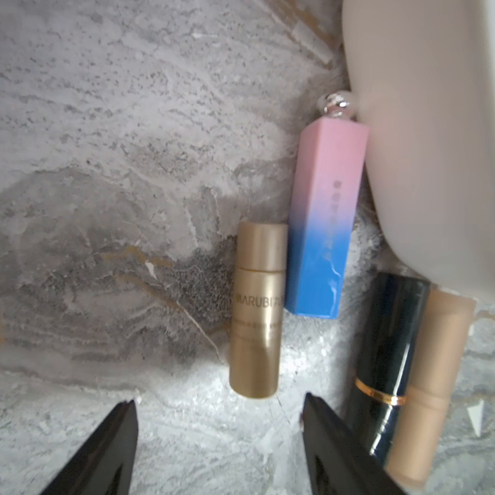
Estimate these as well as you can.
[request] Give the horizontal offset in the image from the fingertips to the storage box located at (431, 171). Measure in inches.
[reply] Right by 2.5 in
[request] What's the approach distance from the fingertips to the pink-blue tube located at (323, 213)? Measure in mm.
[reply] 34 mm
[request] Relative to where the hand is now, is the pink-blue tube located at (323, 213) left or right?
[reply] Right
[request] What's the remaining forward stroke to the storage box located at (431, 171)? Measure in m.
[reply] 0.024 m
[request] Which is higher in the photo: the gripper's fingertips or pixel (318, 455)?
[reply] The gripper's fingertips
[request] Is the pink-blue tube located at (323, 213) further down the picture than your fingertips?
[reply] No
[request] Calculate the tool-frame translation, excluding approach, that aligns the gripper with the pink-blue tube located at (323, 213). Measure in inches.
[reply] Right by 1.5 in / up by 2.1 in
